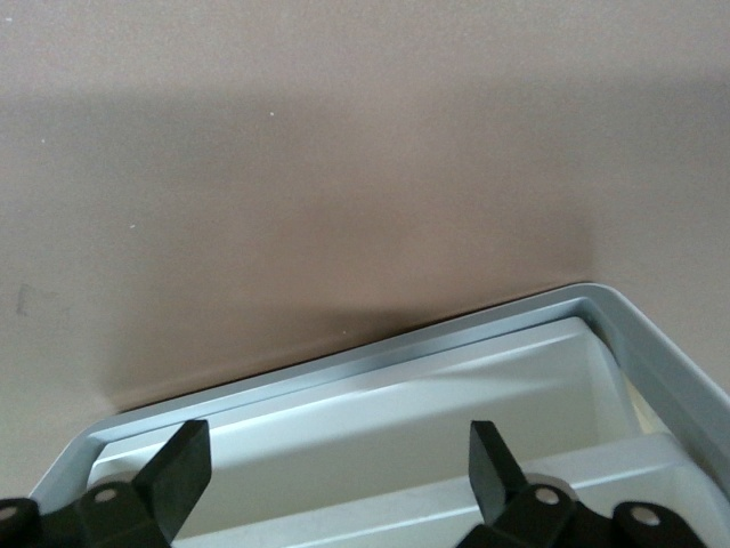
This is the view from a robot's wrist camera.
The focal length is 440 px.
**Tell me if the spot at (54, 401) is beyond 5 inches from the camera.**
Yes

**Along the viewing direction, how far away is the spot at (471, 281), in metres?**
0.205 metres

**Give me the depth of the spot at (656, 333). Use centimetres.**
16.7 centimetres

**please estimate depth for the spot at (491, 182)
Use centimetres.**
18.2 centimetres

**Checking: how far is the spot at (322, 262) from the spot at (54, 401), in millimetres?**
180 millimetres

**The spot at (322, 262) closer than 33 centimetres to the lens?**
Yes

